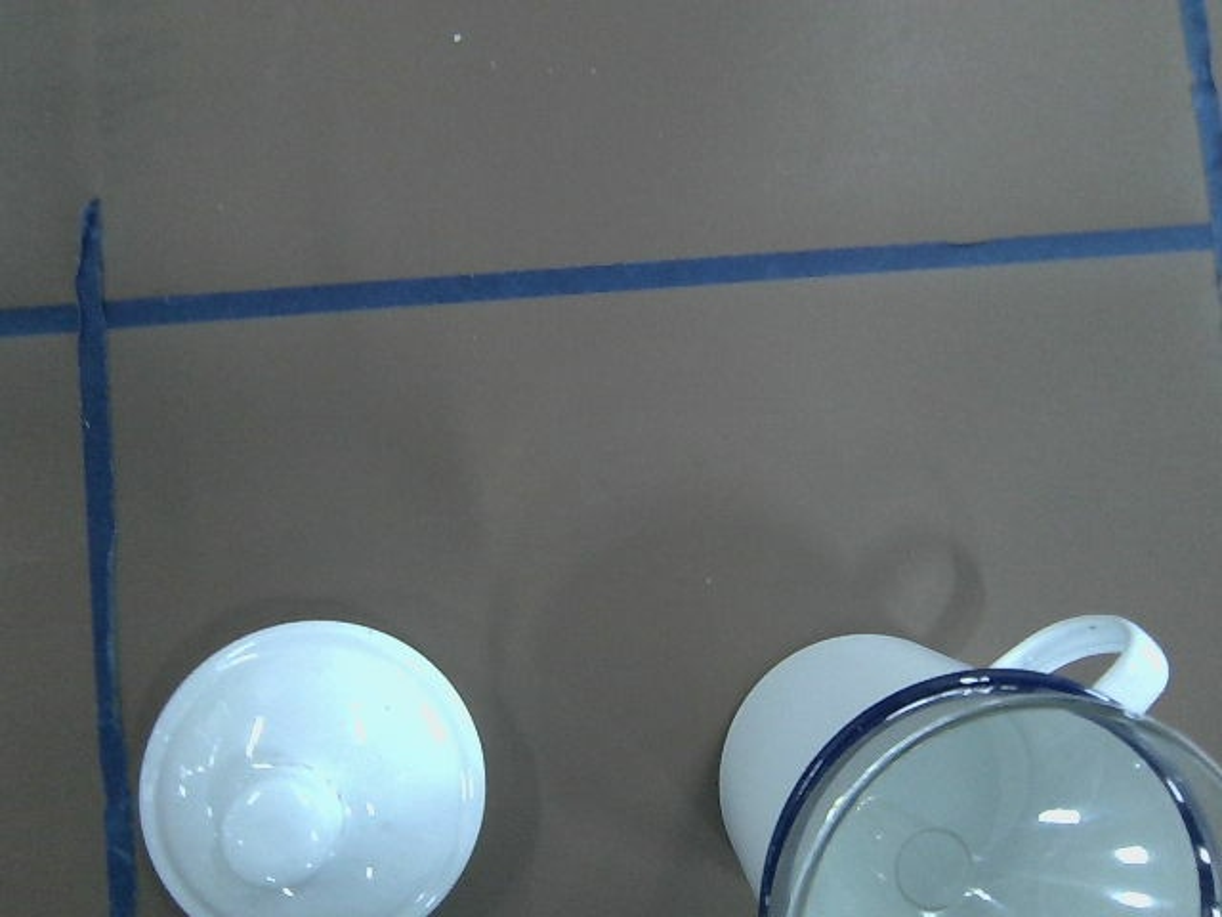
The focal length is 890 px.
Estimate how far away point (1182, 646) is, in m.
0.306
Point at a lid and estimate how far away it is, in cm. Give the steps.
Pixel: (312, 774)
Endpoints: (142, 768), (482, 768)
Span in pixels = 482 − 142 = 340 px
Actual span ≈ 10.4 cm
Distance from the camera = focal length × actual span / span in pixels = 890 × 10.4 / 340 = 27.2 cm
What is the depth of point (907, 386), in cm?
30.5
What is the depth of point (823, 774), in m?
0.205
